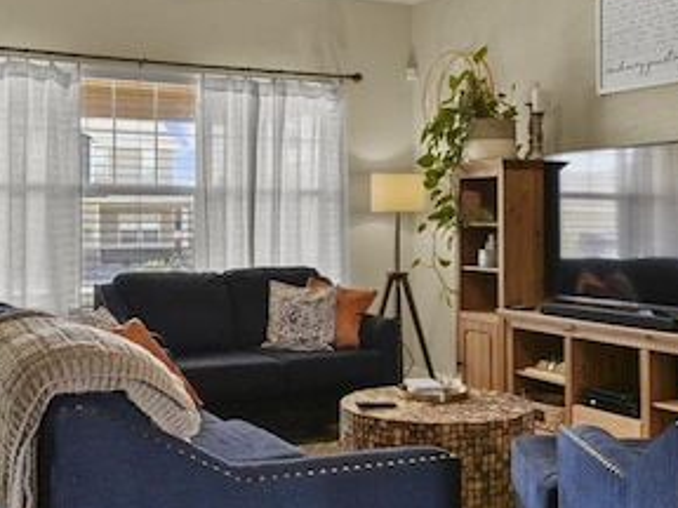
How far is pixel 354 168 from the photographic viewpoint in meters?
6.61

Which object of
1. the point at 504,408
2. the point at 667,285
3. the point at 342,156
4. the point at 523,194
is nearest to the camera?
the point at 504,408

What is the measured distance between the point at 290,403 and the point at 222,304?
78 centimetres

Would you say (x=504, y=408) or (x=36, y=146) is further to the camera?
(x=36, y=146)

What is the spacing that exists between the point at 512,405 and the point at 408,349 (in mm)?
2933

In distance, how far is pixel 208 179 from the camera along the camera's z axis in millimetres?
6012

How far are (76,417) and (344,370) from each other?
128 inches

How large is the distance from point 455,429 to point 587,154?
2078mm

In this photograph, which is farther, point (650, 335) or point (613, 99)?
point (613, 99)

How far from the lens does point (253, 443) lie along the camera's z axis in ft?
9.84

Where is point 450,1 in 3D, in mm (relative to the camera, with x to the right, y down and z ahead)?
(773, -1752, 6386)

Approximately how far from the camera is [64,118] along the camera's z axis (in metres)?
5.57

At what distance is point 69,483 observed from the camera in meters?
1.84

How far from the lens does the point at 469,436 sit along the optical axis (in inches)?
138

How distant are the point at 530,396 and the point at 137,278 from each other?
7.52ft

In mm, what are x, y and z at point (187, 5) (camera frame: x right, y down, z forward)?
(-981, -1607, 5967)

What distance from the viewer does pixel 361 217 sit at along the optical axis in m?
6.66

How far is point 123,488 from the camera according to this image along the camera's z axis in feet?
6.18

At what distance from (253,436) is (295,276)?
257 centimetres

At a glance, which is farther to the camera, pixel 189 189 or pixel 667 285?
pixel 189 189

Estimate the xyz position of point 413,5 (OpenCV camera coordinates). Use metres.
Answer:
(0.54, -1.82, 6.77)

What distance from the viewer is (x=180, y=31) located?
5.94 meters

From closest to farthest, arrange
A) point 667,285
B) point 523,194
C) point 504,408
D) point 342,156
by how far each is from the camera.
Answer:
1. point 504,408
2. point 667,285
3. point 523,194
4. point 342,156
